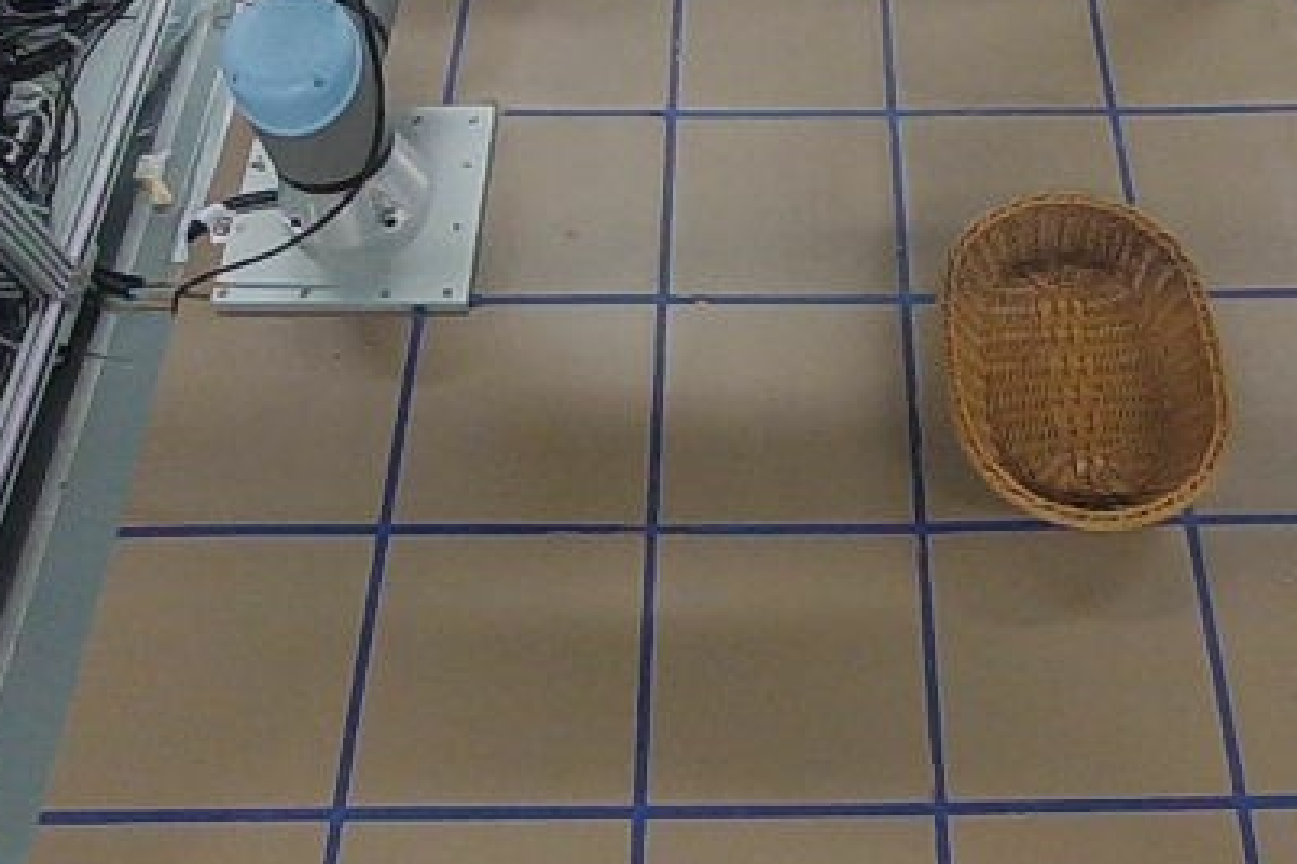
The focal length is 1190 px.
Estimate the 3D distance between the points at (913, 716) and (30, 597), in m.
1.576
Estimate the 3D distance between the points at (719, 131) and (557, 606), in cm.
54.6
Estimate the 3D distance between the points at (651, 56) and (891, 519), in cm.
61.0
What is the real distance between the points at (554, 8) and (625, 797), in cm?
88.0
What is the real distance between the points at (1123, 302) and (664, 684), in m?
0.564
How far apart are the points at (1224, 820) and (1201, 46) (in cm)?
83.3
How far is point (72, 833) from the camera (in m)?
0.938
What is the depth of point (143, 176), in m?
2.253
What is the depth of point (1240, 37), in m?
1.350
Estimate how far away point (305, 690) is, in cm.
99.5
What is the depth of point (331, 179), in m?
1.107
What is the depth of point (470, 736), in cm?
97.7
